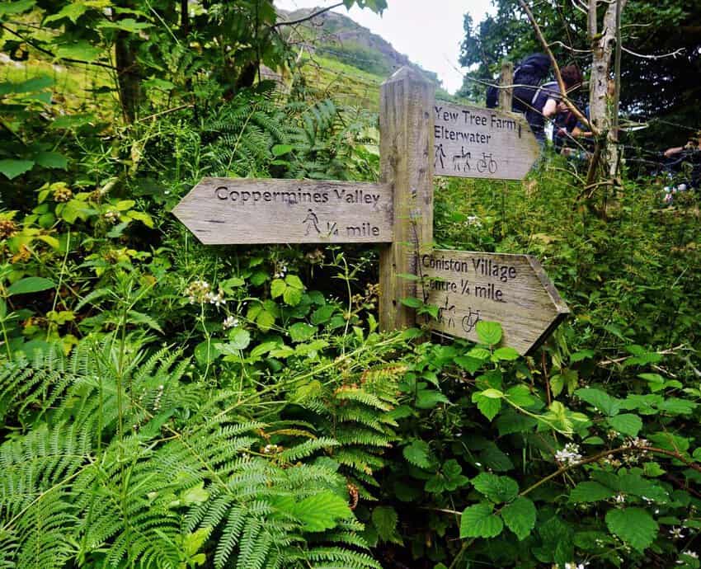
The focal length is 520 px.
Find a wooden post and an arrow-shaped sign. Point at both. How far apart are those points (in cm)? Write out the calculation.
Wooden post: pixel (406, 188), depth ≈ 124.9 cm
Arrow-shaped sign: pixel (287, 211), depth ≈ 114.9 cm
Difference in the image plane ≈ 28.4 cm
Depth difference = 124.9 - 114.9 = 10.0 cm
Total distance = √(difference in the image plane² + depth difference²) = √(28.4² + 10.0²) = 30.1 cm
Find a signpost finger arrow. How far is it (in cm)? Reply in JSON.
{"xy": [491, 296], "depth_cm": 102.9}
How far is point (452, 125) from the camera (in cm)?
128.8
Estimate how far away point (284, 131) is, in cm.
145.1
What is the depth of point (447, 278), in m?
1.149
